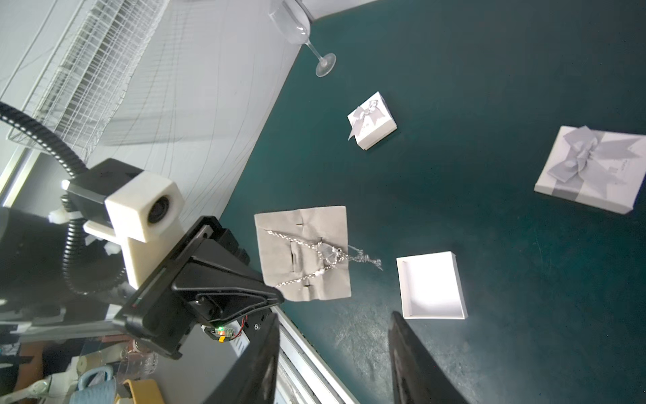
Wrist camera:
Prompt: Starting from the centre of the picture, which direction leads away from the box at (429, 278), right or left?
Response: left

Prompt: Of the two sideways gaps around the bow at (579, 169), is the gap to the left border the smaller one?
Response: no

